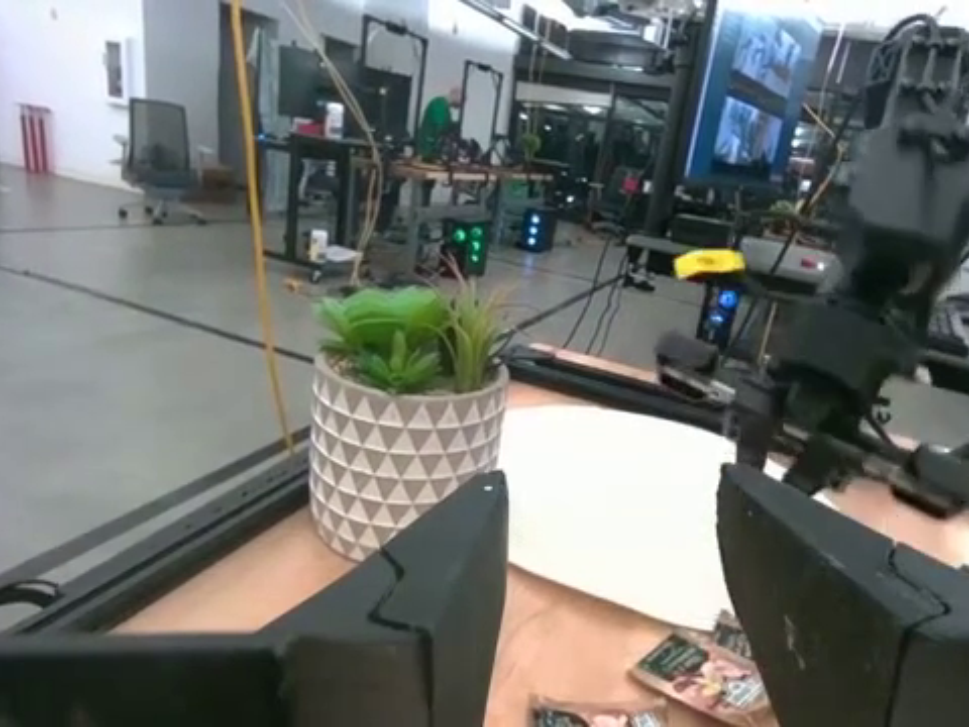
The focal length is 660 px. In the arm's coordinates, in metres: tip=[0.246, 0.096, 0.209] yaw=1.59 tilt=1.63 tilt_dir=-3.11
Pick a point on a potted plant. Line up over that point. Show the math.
Potted plant: pixel (408, 384)
Spot straight below the gripper: below the image
Offset right in the image ≈ -0.086 m
Offset up in the image ≈ 0.284 m
Image right, in the arm's axes = (cos(yaw), sin(yaw)) = (cos(1.59), sin(1.59)) = (-0.019, 1.000)
Image up, in the arm's axes = (-sin(yaw), cos(yaw)) = (-1.000, -0.019)
Move = offset right · image right + offset up · image up = -0.086 · (-0.019, 1.000) + 0.284 · (-1.000, -0.019) = (-0.282, -0.091) m
Target = tip + move = (0.246, 0.096) + (-0.282, -0.091) = (-0.036, 0.005) m
Length of the move = √((-0.282)² + (-0.091)²) = 0.296 m
Lined up before the move (within 0.02 m)? 0.296 ≥ 0.02, so no
